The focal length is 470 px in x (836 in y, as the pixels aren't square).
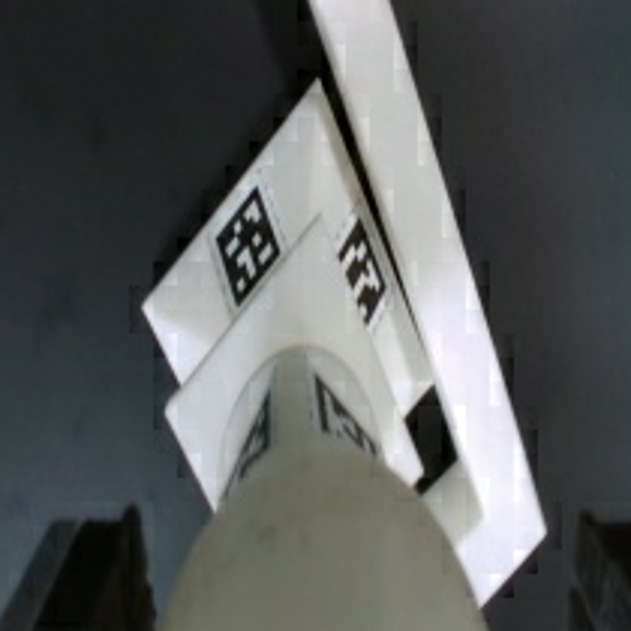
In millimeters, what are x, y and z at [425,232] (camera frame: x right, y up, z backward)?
(39, 17, -168)

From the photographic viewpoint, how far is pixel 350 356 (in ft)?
0.528

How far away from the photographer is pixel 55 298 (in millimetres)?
196

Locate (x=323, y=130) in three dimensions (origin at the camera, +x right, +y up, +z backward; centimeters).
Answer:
(0.3, 4.0, -17.9)

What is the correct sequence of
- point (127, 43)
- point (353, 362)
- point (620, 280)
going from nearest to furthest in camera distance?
point (353, 362), point (127, 43), point (620, 280)

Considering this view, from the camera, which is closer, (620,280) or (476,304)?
(476,304)

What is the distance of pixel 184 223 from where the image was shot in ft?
0.637

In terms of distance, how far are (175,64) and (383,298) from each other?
0.096 meters

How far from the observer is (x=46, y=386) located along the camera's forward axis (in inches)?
7.90

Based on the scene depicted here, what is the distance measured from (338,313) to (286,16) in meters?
0.072

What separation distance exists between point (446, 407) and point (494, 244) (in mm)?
50

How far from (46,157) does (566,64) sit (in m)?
0.210

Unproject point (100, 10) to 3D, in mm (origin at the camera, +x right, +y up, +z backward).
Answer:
(-81, 65, -180)

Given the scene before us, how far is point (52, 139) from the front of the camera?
186 millimetres

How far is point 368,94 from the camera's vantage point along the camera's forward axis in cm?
16.0

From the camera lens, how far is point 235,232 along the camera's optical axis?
18.4cm

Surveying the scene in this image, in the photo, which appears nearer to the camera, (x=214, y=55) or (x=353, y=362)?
(x=353, y=362)

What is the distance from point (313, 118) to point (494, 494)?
0.356 ft

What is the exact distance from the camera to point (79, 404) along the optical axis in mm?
203

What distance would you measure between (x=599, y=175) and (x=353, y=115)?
0.381 ft

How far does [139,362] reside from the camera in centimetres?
20.1

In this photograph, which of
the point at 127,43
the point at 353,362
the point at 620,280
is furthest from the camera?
the point at 620,280
